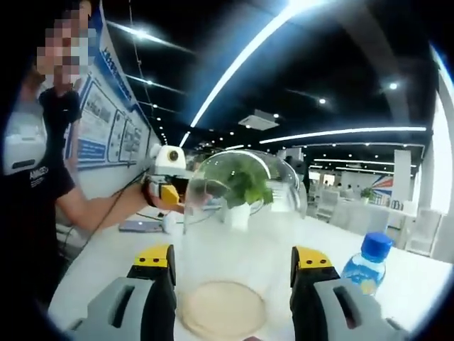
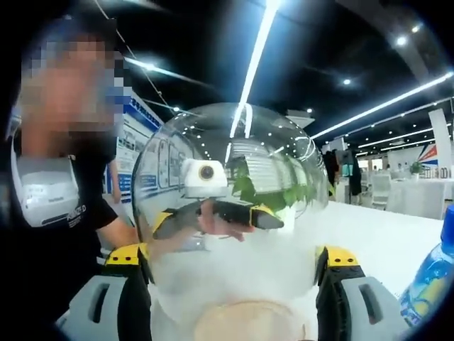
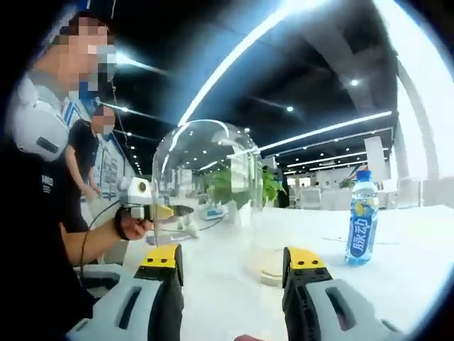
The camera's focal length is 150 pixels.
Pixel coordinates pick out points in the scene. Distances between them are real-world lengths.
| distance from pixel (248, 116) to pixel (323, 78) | 2.07 meters. |
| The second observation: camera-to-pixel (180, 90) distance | 2.70 meters. |
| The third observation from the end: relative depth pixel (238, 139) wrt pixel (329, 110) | 2.68 meters. |
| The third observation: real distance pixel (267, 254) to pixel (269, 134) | 4.34 meters. |
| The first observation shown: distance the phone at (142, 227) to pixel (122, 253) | 0.18 meters. |
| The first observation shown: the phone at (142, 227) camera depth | 0.44 meters. |
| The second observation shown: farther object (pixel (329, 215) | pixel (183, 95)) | Pixel (183, 95). |
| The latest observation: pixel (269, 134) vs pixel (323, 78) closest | Pixel (323, 78). |
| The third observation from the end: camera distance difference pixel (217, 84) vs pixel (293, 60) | 0.68 meters. |
